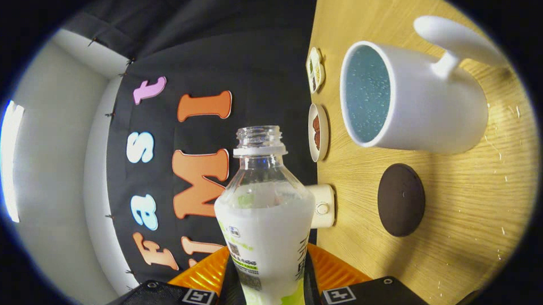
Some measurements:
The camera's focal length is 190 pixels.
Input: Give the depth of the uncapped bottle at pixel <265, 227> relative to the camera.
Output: Its depth is about 8.3 cm.
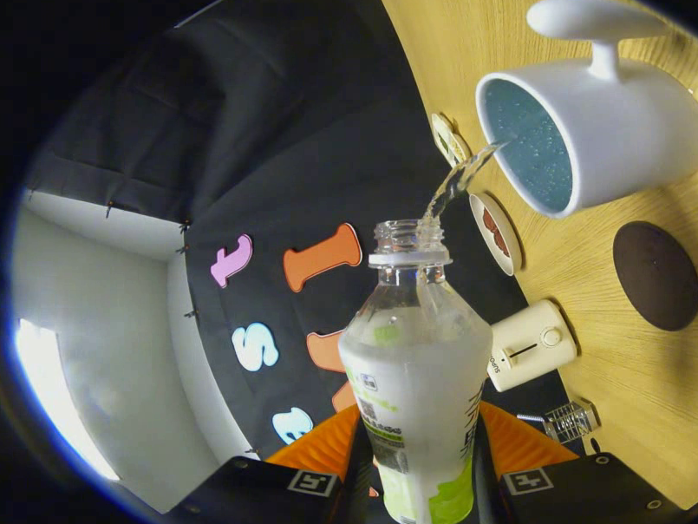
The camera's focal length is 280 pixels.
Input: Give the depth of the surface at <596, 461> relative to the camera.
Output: Its depth is about 4.0 cm.
